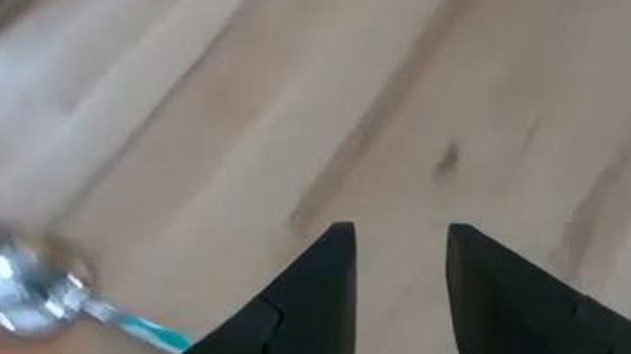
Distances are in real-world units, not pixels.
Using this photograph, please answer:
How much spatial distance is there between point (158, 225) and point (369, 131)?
108mm

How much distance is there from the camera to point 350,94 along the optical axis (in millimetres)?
290

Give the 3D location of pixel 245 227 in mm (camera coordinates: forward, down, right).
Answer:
(265, 23, -31)

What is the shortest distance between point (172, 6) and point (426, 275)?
207 millimetres

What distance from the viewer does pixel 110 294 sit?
10.17 inches

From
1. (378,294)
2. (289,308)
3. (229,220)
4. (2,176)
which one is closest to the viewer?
(289,308)

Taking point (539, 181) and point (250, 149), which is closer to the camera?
point (539, 181)

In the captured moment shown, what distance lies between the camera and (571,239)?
24.6cm

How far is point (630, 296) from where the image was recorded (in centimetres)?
23.3

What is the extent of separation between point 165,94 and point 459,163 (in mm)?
154

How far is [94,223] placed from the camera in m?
0.274

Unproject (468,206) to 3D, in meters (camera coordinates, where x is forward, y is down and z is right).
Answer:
(0.258, 0.013, 0.070)

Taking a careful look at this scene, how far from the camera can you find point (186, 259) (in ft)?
0.859

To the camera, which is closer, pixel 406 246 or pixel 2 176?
pixel 406 246

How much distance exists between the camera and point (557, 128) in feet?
0.885

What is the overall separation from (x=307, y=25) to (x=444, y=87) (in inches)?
3.27

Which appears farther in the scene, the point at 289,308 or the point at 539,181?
the point at 539,181

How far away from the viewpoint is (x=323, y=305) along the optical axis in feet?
0.237

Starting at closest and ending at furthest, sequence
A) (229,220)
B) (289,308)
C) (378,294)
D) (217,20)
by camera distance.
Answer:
1. (289,308)
2. (378,294)
3. (229,220)
4. (217,20)

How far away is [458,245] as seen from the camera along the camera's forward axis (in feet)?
0.330

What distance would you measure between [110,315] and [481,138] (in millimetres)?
185

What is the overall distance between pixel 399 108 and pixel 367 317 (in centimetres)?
10.4

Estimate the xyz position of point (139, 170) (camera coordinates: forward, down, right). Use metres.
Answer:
(0.284, -0.003, -0.085)
